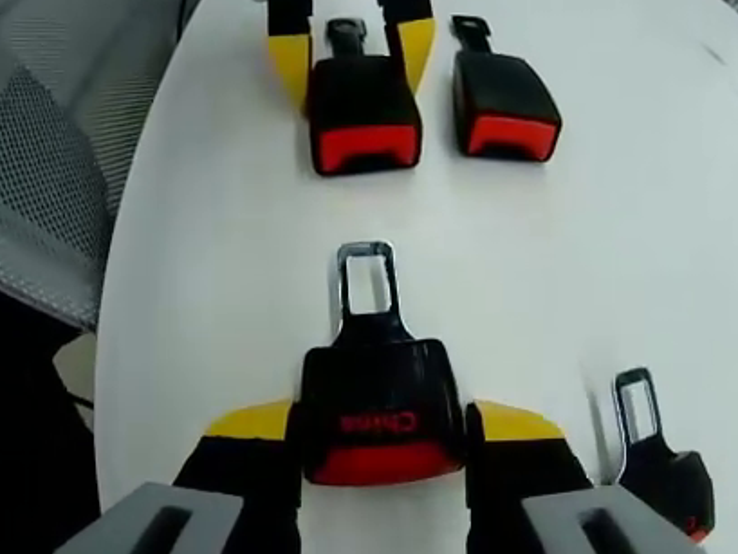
**Let me know the depth of the point at [682, 327]. Use metres.**
About 0.149 m.

**How distant is the point at [55, 289] from the point at [605, 78], in metres?**
I'd say 0.401 m.

**which one is more distant the point at [664, 408] or the point at [313, 471]**
The point at [664, 408] is the more distant one.

**Can you tell how far the point at [278, 112] is from the camera, in metres?**
The point at [278, 112] sits about 0.207 m away.

**For the point at [605, 78] and the point at [55, 289], whose distance to the camera is larger?**
the point at [605, 78]

